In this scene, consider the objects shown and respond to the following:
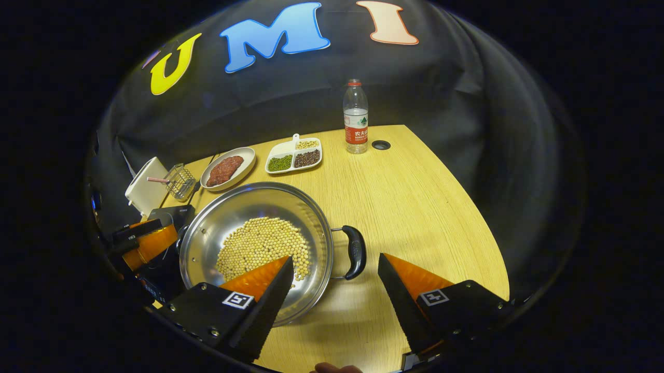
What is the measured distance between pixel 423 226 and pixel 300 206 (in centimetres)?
21.5

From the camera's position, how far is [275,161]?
0.44 metres

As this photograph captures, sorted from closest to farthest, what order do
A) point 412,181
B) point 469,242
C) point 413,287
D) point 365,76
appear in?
1. point 413,287
2. point 469,242
3. point 412,181
4. point 365,76

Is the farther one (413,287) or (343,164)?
(343,164)

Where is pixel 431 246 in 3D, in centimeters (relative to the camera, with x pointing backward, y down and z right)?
(-22.6, 10.5, 16.2)

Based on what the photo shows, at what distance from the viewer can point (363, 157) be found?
42.5cm

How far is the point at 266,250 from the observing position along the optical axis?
259 millimetres

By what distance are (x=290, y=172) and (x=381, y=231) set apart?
0.28 metres

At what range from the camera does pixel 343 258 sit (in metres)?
0.24

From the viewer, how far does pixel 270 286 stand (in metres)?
0.09

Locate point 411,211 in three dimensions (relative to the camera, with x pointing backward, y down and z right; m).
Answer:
(-0.285, 0.044, 0.146)

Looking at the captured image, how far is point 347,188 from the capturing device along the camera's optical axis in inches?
13.73

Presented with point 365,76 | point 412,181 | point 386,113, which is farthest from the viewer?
point 386,113

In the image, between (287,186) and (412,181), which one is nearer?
(287,186)

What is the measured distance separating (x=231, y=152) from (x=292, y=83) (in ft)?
1.13

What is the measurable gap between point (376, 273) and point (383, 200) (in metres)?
0.16

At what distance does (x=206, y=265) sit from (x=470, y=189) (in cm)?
100.5

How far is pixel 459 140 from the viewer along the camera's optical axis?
1.668 ft

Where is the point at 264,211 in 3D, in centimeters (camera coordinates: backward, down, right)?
(-30.4, 4.5, -13.3)

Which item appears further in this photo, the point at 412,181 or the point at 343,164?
the point at 343,164

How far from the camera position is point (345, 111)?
364 mm

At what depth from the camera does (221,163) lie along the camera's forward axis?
1.446ft

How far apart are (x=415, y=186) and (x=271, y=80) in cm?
53.8
